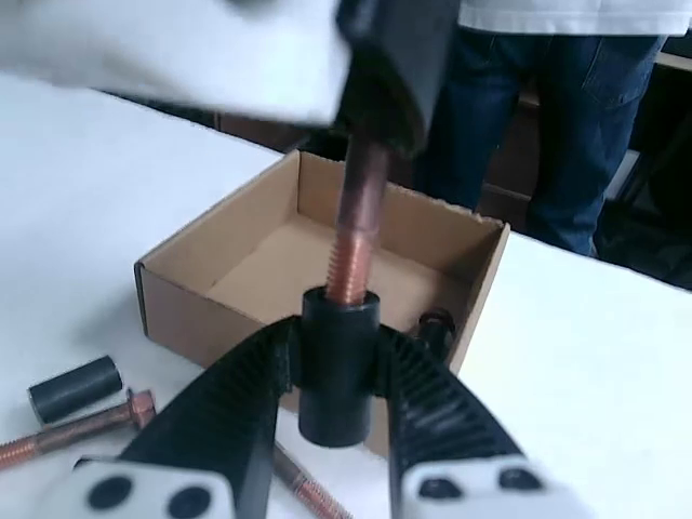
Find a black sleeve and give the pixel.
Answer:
[336, 378]

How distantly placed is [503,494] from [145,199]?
354 mm

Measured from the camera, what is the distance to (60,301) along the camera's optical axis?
27.4cm

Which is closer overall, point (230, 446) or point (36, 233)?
point (230, 446)

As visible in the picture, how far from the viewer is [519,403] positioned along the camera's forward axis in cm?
26.6

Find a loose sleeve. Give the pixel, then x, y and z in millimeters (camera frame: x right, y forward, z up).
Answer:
(75, 387), at (-126, 221, -58)

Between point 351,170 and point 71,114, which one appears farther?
point 71,114

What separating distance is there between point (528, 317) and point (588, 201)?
72.7cm

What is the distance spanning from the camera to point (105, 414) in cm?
21.7

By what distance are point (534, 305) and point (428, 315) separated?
87mm

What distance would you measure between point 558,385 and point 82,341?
26.3 centimetres

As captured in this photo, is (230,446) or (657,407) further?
(657,407)

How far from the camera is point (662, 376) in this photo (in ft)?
0.99

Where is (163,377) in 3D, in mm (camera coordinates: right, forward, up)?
(-97, 248, -60)

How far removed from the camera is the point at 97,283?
0.951 ft

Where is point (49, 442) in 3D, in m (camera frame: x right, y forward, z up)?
(-0.129, 0.206, -0.077)

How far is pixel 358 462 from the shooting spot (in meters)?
0.23

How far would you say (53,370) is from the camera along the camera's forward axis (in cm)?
24.2

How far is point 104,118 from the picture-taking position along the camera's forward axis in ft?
1.53
